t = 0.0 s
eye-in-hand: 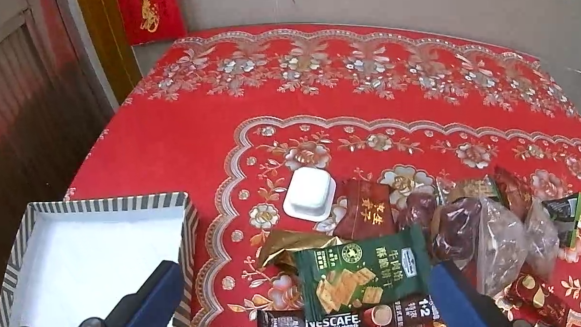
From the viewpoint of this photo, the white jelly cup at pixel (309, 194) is 260 millimetres away.
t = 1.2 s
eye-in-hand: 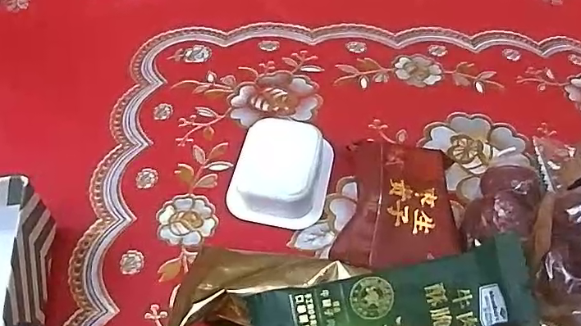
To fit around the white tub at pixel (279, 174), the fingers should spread 41 millimetres.
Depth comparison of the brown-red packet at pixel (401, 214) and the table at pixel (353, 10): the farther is the table.
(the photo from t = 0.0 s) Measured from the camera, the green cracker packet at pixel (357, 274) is 195 millimetres away.
